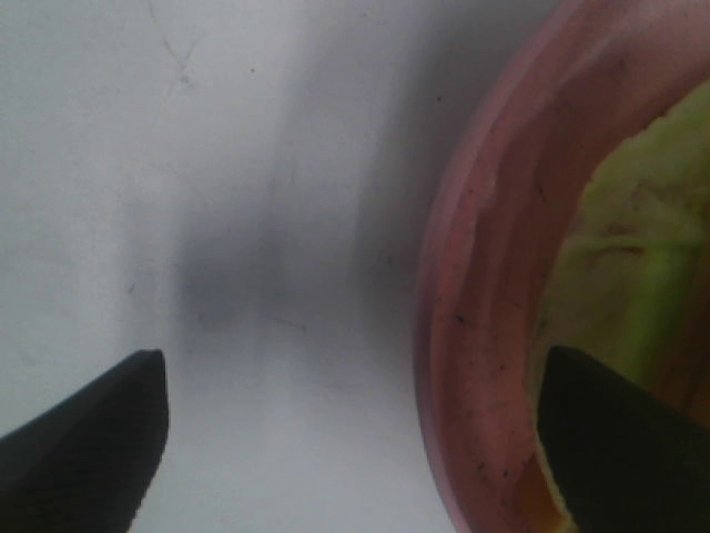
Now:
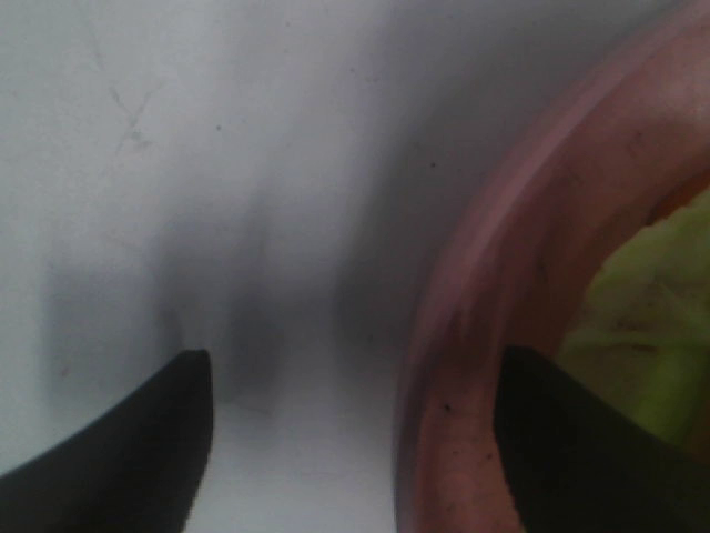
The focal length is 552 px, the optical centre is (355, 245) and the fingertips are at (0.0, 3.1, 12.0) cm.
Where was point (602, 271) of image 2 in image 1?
[592, 181]
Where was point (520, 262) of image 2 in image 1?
[521, 179]
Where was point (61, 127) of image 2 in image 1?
[123, 73]
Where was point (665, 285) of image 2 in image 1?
[648, 190]
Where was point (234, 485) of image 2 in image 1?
[276, 396]
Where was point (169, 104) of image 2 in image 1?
[210, 51]
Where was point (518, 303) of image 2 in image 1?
[520, 217]
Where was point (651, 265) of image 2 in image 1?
[634, 173]
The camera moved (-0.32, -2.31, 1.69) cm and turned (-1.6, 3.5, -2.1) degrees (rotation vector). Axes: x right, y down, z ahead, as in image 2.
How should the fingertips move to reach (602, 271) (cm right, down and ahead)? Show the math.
In image 1: (592, 181)
Lens distortion: small
Without the rotation = (592, 181) rotated by (1.6, -3.5, 2.1) degrees = (556, 175)
Disparity in y = 175 - 271 = -96 px
Pixels from centre = 175 - 245 = -70 px
Depth = (focal length · move down - pixels from centre · move ahead) / disparity = (552 · (-2.31) - (-70) · 1.69) / (-96) = (-1275.12 - (-118.3)) / (-96) = -1156.82 / (-96) = 12.1 cm
Right of the camera = (x - centre x) · depth / focal length = (602 - 355) · 12.1 / 552 = 5.4 cm
Down from the camera = (y - centre y) · depth / focal length = (271 - 245) · 12.1 / 552 = 0.6 cm
From the fingertips = (right, down, depth) - fingertips = (5.4, 0.6, 12.1) - (0.0, 3.1, 12.0) = (5.4, -2.5, 0.1) cm
Between the fingers? no
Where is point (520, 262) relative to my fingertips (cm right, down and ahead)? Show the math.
In image 1: (521, 179)
Lens distortion: small
Without the rotation = (521, 179) rotated by (1.6, -3.5, 2.1) degrees = (488, 170)
Disparity in y = 170 - 262 = -92 px
Pixels from centre = 170 - 245 = -75 px
Depth = (focal length · move down - pixels from centre · move ahead) / disparity = (552 · (-2.31) - (-75) · 1.69) / (-92) = (-1275.12 - (-126.75)) / (-92) = -1148.37 / (-92) = 12.5 cm
Right of the camera = (x - centre x) · depth / focal length = (520 - 355) · 12.5 / 552 = 3.7 cm
Down from the camera = (y - centre y) · depth / focal length = (262 - 245) · 12.5 / 552 = 0.4 cm
From the fingertips = (right, down, depth) - fingertips = (3.7, 0.4, 12.5) - (0.0, 3.1, 12.0) = (3.7, -2.7, 0.5) cm
Between the fingers? no
